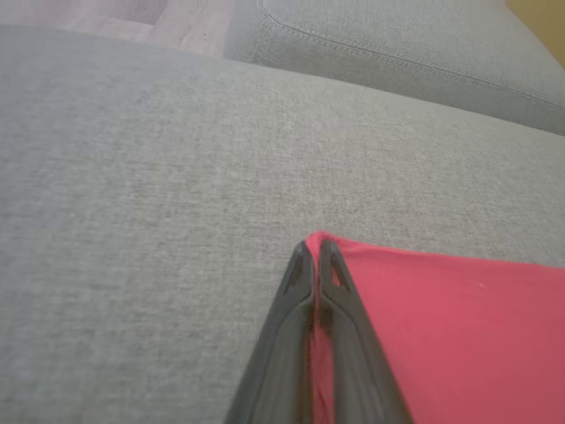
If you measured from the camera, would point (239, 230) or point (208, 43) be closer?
point (239, 230)
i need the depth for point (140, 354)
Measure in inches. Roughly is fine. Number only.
3
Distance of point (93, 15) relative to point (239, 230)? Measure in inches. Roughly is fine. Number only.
43
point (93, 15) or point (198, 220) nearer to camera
point (198, 220)
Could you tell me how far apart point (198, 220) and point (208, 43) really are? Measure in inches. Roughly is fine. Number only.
38
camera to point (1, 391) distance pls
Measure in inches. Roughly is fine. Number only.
3
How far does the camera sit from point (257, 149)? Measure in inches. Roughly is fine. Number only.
5
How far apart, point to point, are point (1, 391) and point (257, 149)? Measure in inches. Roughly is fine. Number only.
5
